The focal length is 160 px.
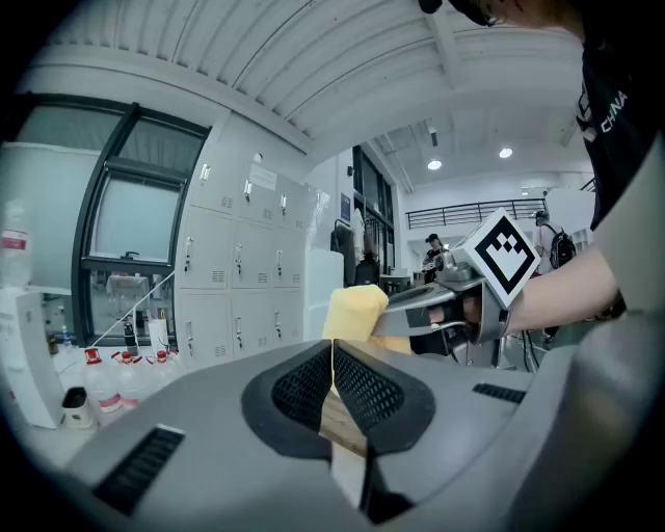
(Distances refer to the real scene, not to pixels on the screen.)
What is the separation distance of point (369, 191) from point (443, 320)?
15.483 feet

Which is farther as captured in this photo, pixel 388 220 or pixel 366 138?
pixel 388 220

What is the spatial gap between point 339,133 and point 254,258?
186.9cm

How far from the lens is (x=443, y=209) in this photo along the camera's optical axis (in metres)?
5.038

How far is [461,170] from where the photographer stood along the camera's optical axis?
4.228 m

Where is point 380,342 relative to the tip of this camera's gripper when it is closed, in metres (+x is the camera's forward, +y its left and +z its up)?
(0.021, -0.037, -0.019)

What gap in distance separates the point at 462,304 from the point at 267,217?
1228 mm

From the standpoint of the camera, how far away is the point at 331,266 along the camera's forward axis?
1606mm

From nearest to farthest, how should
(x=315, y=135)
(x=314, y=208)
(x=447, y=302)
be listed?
(x=447, y=302), (x=314, y=208), (x=315, y=135)

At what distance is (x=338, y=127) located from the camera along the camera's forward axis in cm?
164.3

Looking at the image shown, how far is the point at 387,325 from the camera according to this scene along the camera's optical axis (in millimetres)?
129

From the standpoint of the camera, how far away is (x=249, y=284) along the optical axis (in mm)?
1001

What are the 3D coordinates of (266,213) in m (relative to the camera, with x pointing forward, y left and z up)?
(1.110, 0.489, 0.378)

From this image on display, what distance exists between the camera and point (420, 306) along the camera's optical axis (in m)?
0.121

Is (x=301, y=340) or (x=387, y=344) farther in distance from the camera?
(x=301, y=340)

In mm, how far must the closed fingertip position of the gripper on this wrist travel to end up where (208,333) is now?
1063

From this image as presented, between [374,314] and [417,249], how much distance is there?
6825 mm

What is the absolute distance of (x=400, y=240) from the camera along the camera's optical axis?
204.68 inches

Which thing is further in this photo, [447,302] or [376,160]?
[376,160]

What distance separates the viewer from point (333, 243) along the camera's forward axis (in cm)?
204.8

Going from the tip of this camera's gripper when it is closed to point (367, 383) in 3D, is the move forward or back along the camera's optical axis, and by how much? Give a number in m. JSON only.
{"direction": "back", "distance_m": 0.037}

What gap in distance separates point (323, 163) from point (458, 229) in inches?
208.69

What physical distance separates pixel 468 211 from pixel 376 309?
6.834 m

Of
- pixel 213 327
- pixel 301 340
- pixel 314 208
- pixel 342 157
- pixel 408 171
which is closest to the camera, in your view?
pixel 213 327

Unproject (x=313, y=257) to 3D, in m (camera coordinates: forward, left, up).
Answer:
(1.413, 0.162, 0.056)

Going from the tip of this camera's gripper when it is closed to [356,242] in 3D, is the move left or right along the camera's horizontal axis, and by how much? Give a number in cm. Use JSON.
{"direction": "right", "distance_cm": 33.3}

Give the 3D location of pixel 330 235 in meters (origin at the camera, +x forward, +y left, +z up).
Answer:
(1.948, 0.003, 0.352)
